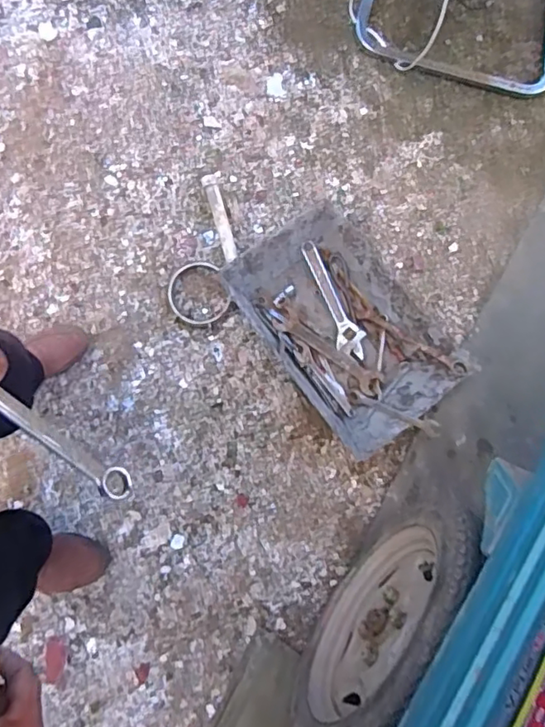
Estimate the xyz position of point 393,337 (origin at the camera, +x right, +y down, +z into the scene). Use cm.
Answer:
(25.9, -6.6, 126.8)

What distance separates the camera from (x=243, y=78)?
134.4 centimetres

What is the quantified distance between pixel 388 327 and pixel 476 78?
0.732 meters

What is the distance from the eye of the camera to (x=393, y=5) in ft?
4.540

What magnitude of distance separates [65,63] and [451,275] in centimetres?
109.2

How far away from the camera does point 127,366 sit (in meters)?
1.227

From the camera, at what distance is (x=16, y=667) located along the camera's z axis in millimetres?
483

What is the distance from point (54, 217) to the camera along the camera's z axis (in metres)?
1.256

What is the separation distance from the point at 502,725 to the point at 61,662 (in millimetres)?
807

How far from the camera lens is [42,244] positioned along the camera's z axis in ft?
4.072

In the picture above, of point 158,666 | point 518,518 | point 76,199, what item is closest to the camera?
point 518,518

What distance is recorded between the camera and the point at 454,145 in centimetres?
137.8

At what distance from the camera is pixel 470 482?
128.3 cm

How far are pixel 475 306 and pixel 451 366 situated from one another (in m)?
0.221

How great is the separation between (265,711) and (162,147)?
1175 millimetres

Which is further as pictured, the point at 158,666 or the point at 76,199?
the point at 76,199

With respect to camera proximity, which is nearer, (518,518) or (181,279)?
(518,518)

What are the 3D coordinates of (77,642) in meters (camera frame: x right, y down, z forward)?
(-0.367, 0.503, 1.136)

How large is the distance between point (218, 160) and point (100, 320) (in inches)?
18.75

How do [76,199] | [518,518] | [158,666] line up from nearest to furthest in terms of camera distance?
1. [518,518]
2. [158,666]
3. [76,199]

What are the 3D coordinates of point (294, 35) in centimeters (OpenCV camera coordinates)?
(6.0, -85.9, 136.7)

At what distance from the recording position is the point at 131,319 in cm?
124.3

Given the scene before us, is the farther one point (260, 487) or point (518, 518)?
point (260, 487)
